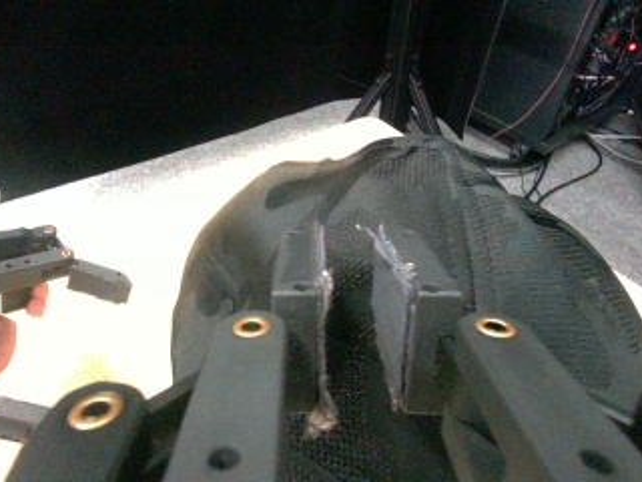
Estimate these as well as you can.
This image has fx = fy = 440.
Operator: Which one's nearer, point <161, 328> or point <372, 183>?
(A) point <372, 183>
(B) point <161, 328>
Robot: (A)
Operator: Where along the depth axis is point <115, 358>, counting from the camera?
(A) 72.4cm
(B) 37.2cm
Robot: (B)
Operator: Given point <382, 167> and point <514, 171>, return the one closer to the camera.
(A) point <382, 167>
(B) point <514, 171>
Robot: (A)
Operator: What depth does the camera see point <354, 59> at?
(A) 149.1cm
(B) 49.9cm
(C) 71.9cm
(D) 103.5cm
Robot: (A)
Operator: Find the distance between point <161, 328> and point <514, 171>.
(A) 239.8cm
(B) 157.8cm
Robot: (B)
